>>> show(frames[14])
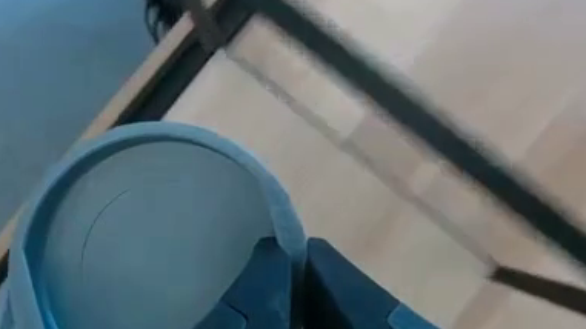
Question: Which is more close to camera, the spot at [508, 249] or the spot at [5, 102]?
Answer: The spot at [508, 249], I think.

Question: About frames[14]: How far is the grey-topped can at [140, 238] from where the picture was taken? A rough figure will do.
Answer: 12 cm or so.

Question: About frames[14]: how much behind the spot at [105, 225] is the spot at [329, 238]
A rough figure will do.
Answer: By about 16 cm.

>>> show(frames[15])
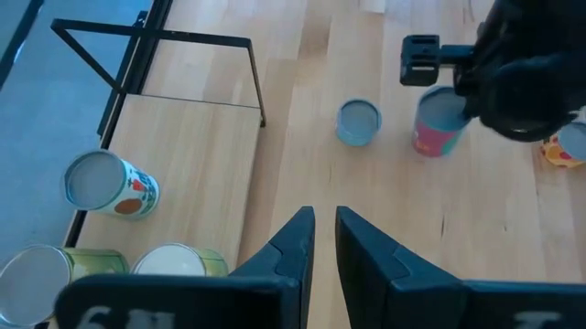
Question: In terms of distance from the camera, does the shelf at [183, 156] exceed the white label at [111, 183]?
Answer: yes

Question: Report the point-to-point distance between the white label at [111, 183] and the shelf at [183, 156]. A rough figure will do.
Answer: Around 11 cm.

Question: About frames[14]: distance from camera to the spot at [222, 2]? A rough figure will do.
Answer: 32 cm or so.

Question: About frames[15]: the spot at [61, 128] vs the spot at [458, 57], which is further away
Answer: The spot at [61, 128] is the more distant one.

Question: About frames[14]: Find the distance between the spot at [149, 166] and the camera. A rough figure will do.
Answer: It's about 12 cm away.

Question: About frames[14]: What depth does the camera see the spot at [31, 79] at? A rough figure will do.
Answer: I'd estimate 113 cm.

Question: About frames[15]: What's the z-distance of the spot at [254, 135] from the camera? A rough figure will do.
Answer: It's about 41 cm away.

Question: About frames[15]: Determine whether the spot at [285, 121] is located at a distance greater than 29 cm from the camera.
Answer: yes

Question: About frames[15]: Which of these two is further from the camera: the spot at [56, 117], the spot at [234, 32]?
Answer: It would be the spot at [56, 117].

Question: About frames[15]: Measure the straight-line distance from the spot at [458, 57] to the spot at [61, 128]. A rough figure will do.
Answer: Close to 162 cm.

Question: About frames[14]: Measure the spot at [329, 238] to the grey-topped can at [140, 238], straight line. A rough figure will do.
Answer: ~17 cm

